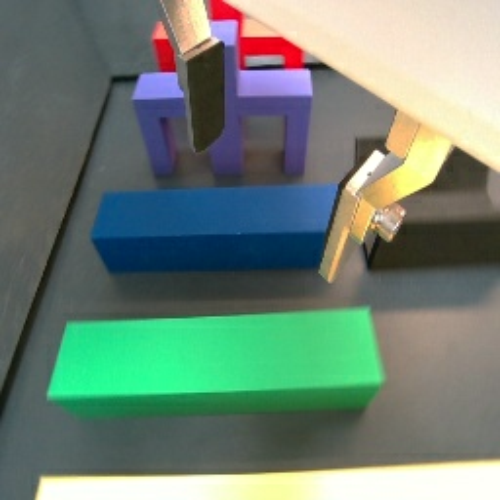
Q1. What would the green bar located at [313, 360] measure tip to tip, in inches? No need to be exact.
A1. About 8 in

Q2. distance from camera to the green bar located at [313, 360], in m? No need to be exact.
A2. About 0.18 m

